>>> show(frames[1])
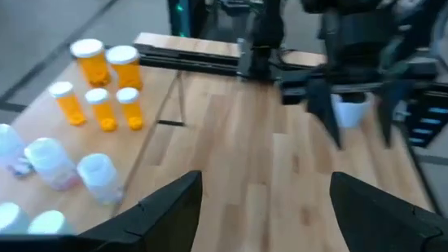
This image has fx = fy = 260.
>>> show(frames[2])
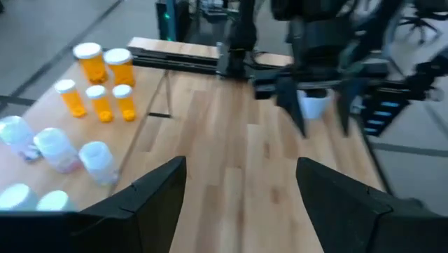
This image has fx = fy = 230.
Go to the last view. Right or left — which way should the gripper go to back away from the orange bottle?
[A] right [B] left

A

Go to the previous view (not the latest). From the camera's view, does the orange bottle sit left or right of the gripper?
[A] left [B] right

A

